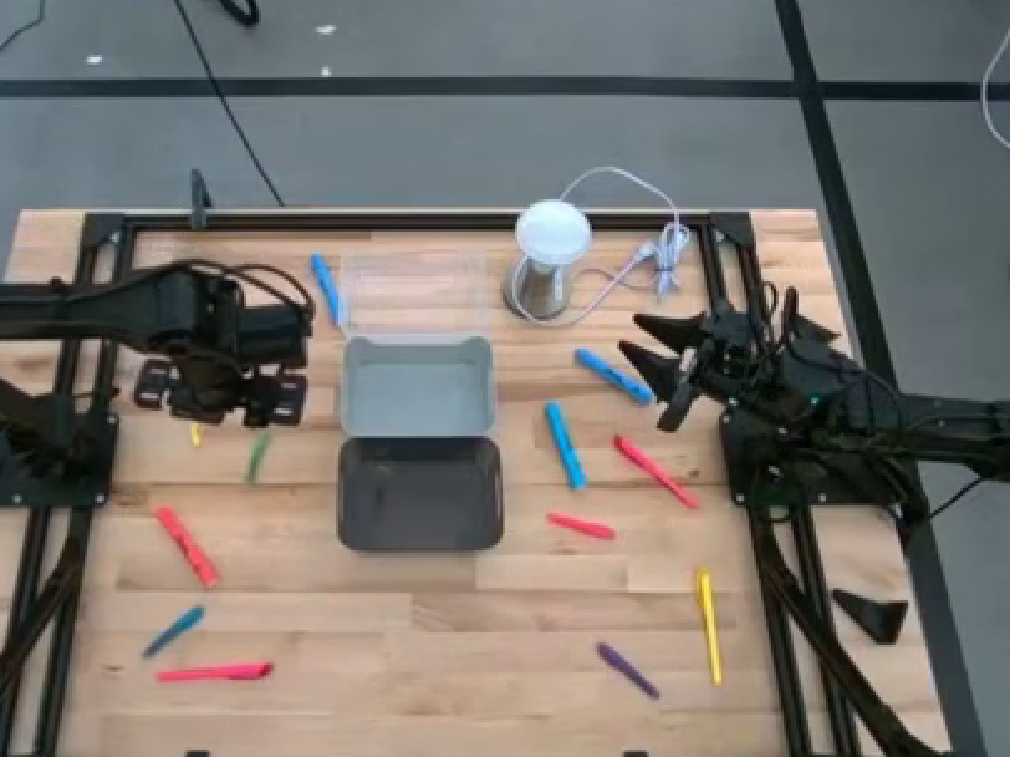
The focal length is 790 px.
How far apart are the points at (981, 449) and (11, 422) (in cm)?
107.8
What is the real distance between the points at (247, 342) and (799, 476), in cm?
66.7
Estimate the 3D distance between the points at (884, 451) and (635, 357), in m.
0.317
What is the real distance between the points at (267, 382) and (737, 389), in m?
0.508
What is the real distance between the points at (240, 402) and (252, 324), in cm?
13.4
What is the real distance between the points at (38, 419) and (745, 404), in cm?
77.8
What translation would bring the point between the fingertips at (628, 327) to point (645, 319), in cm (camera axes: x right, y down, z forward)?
2.3, -0.9, 0.8
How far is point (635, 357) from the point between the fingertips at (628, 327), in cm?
4.3
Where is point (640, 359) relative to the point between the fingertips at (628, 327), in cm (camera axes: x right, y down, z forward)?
0.6, 3.7, -3.0
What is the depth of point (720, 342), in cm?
83.0
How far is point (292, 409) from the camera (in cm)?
81.6
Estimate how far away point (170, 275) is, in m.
0.687
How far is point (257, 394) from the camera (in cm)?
83.3
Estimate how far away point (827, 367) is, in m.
0.779
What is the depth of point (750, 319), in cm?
83.0
